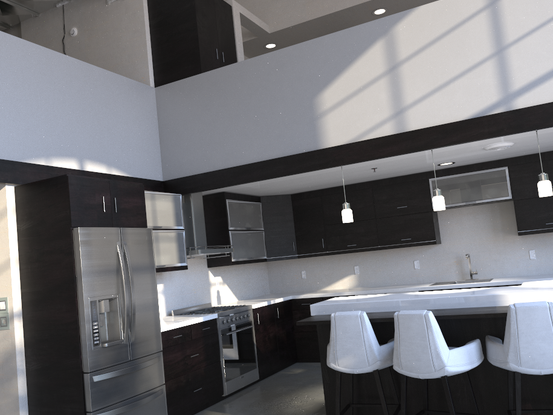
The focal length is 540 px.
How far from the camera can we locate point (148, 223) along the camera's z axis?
5.25m

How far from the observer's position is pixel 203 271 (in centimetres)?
658

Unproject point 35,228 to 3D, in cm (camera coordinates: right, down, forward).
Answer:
(-191, 17, 422)

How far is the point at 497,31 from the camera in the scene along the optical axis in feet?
15.0

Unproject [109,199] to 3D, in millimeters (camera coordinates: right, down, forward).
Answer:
(-1391, -65, 4443)

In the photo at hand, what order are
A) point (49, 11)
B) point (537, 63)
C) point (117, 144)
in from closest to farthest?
point (537, 63), point (117, 144), point (49, 11)

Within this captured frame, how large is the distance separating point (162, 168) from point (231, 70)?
1355 millimetres

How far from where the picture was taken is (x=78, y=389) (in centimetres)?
394

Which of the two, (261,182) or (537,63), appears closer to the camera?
(537,63)

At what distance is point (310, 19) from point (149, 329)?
4.90 m

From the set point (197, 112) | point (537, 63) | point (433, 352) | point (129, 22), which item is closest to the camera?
point (433, 352)

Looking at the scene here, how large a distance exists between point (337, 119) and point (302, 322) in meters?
2.04

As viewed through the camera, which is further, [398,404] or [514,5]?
[514,5]

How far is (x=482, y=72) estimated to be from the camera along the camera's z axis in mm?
4593

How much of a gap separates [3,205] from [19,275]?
58 centimetres

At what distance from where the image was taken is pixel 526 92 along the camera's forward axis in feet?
14.5

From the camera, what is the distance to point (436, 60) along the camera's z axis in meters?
4.78

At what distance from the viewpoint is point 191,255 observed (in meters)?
5.74

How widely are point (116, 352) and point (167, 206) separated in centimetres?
180

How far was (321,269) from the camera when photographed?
766 cm

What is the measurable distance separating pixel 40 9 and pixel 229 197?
351cm

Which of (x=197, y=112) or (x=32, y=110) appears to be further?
(x=197, y=112)

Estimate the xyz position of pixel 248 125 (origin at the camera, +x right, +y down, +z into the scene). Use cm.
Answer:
(-30, -86, 561)
